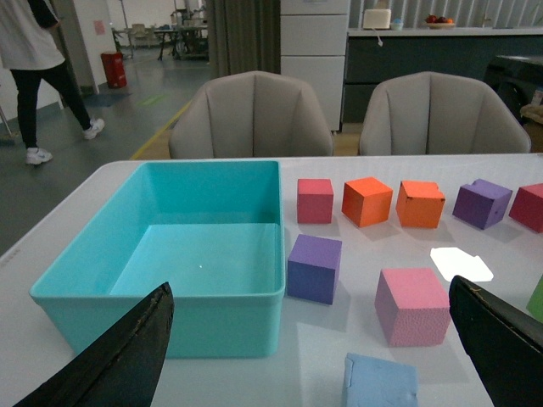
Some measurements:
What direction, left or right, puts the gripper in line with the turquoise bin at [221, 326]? The turquoise bin at [221, 326]? left.
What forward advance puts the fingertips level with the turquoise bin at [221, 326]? 14.7 centimetres along the approach axis.
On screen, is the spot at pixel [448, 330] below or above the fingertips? The spot at pixel [448, 330] appears below the fingertips in the photo.
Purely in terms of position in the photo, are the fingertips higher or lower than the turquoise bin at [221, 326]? The fingertips are higher in the photo.
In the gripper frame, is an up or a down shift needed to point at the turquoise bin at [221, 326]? Move down.
